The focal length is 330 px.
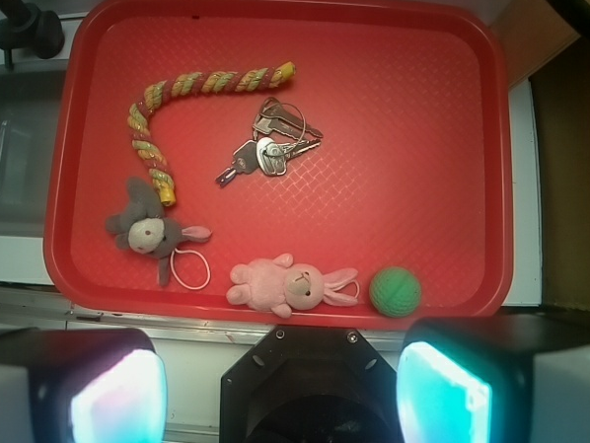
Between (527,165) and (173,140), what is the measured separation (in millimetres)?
336

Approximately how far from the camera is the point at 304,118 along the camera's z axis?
0.300 meters

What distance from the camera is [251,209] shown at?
0.289 metres

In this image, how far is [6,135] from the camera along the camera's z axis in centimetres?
29.3

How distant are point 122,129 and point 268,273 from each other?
195 mm

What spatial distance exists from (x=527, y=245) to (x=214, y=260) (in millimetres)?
288

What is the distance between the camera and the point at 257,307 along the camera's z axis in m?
0.256

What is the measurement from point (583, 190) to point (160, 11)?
0.420m

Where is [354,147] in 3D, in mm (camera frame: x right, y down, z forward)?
(54, -67, 300)

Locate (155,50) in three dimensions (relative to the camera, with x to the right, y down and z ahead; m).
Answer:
(-0.136, -0.168, 0.304)

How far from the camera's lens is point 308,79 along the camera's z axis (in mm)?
306

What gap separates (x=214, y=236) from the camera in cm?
28.4

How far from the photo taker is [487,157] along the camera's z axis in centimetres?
30.5

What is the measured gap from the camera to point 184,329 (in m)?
0.276

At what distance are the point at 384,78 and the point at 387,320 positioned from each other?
22.0 centimetres

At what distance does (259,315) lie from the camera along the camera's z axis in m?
0.264

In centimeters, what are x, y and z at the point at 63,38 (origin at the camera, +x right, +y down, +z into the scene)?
(-23.9, -19.1, 30.4)

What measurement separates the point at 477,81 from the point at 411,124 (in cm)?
8.2
